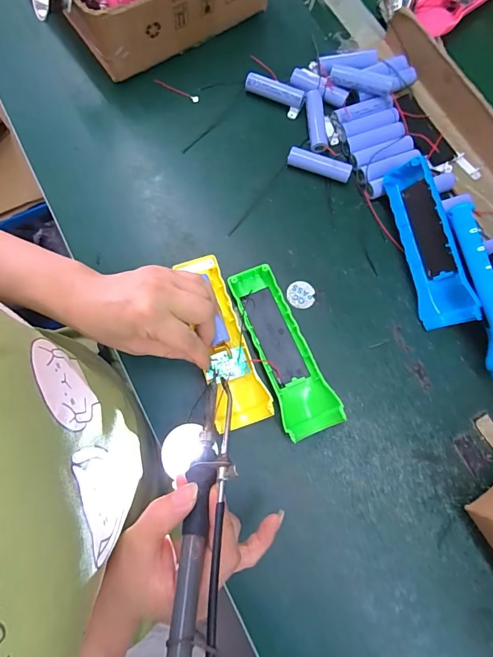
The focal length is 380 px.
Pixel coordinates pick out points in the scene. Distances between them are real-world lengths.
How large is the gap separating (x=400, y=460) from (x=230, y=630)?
933 millimetres

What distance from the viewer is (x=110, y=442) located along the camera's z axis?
25.4cm

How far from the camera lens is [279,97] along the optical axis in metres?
0.401

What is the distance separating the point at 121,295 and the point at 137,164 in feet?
0.643

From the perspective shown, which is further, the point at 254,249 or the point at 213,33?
the point at 213,33

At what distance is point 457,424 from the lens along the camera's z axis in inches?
13.95

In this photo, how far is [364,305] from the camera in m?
0.372

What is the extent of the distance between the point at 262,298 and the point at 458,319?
18.2 cm

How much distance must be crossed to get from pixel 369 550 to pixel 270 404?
143 millimetres

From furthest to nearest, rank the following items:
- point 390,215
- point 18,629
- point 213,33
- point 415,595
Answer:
point 213,33, point 390,215, point 415,595, point 18,629

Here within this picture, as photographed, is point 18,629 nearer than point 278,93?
Yes

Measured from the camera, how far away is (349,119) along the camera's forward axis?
398 mm

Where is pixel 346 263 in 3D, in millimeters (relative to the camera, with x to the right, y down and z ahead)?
(99, -66, 380)

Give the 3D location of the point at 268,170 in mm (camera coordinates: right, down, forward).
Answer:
(22, -169, 398)

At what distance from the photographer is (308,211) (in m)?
0.394

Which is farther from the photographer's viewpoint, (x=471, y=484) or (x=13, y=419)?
(x=471, y=484)

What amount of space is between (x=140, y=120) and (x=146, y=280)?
0.242m

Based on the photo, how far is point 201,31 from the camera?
41.1 centimetres

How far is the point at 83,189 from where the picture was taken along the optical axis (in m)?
0.392

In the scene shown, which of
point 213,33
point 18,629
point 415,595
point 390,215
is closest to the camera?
point 18,629

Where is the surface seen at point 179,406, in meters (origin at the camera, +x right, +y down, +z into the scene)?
(-0.061, 0.069, 0.355)

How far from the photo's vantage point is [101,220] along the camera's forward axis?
0.386 m

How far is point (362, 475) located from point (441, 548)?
0.083 meters
